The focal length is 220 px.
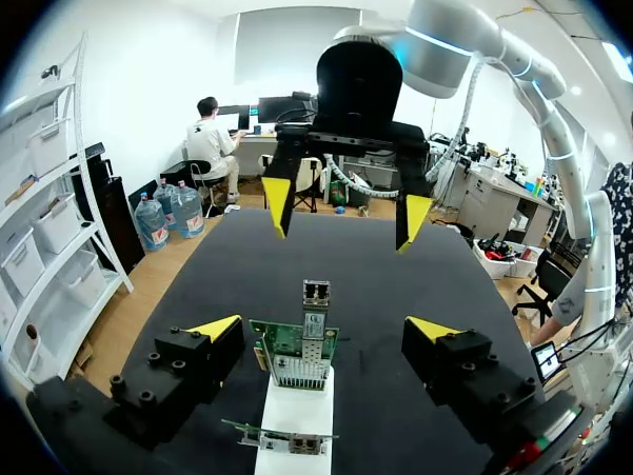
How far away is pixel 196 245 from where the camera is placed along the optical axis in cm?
164.5

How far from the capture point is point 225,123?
2.447 m

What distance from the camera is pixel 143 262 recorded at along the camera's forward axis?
4.591 ft

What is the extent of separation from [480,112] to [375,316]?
11.071ft

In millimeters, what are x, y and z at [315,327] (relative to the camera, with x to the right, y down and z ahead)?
(-1, 62, 144)

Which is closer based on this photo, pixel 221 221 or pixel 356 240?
pixel 356 240

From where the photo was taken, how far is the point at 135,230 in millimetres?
1341

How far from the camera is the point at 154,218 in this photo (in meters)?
1.441

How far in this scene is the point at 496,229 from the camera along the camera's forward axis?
1.496 meters

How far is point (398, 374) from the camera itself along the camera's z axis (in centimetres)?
24.4

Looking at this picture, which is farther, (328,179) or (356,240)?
(328,179)

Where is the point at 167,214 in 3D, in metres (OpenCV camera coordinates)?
(-1.335, -0.209, 1.663)

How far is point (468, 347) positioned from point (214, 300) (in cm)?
36.6

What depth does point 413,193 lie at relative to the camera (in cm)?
15.8

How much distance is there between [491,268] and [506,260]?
0.228m

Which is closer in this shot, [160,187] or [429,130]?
[160,187]

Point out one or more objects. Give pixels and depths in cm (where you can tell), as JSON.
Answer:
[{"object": "end card", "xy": [296, 352], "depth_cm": 16.6}, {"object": "optical module", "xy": [314, 316]}]

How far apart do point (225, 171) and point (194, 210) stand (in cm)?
54.7
